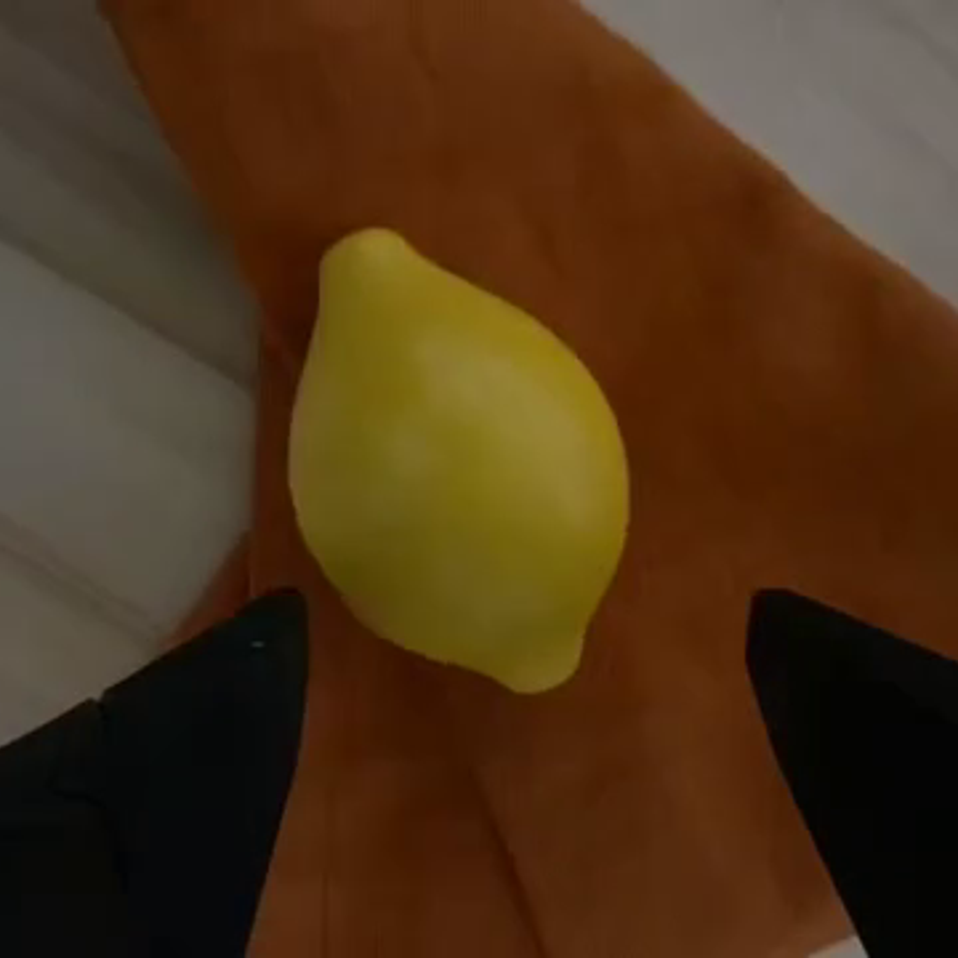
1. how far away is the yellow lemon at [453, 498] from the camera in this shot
Around 10.1 centimeters
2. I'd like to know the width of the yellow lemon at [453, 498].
Around 4.4 centimeters
